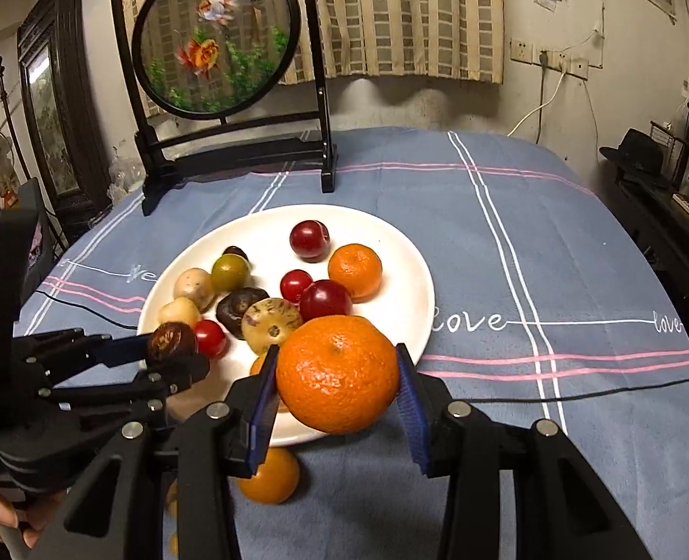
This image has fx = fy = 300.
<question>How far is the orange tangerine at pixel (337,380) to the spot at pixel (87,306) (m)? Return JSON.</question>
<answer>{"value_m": 0.380}</answer>
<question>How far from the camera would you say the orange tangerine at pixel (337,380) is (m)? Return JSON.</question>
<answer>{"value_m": 0.093}</answer>
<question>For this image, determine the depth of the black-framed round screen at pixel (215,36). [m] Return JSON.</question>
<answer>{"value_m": 0.322}</answer>
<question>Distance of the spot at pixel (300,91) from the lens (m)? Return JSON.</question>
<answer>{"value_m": 0.934}</answer>
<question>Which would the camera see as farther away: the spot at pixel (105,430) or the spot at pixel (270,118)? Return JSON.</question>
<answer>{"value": "spot at pixel (270,118)"}</answer>
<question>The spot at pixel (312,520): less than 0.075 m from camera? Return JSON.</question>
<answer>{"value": false}</answer>
